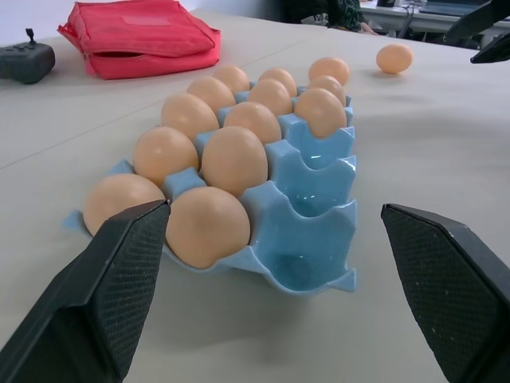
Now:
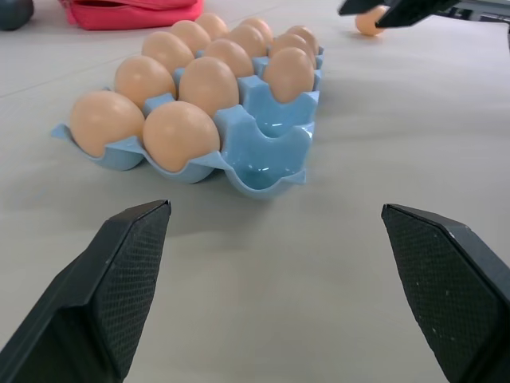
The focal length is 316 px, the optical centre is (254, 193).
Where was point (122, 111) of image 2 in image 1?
[140, 196]
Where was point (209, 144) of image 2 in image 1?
[240, 239]
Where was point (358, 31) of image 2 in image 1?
[380, 69]
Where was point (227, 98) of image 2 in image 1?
[256, 174]
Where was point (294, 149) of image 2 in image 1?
[335, 235]
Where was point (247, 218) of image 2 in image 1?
[284, 320]
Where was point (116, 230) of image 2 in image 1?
on the gripper
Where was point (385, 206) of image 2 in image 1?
on the gripper
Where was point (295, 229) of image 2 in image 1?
[342, 336]
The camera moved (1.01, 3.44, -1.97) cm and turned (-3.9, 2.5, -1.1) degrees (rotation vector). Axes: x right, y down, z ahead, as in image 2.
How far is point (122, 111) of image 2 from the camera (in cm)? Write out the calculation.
Same point in image 1: (140, 196)
Lens distortion: small
Corrected for the turn = (140, 196) rotated by (3.9, -2.5, 1.1) degrees = (124, 172)
Parallax in y = 172 - 111 = 61 px
Pixels from centre = 172 - 193 = -21 px
Depth = (focal length · move down - pixels from centre · move ahead) / parallax = (316 · 3.44 - (-21) · (-1.97)) / 61 = (1087.04 - 41.37) / 61 = 1045.67 / 61 = 17.1 cm
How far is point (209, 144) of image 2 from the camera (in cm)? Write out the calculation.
Same point in image 1: (240, 239)
Lens distortion: small
Corrected for the turn = (240, 239) rotated by (3.9, -2.5, 1.1) degrees = (226, 217)
Parallax in y = 217 - 144 = 73 px
Pixels from centre = 217 - 193 = 24 px
Depth = (focal length · move down - pixels from centre · move ahead) / parallax = (316 · 3.44 - 24 · (-1.97)) / 73 = (1087.04 - (-47.28)) / 73 = 1134.32 / 73 = 15.5 cm
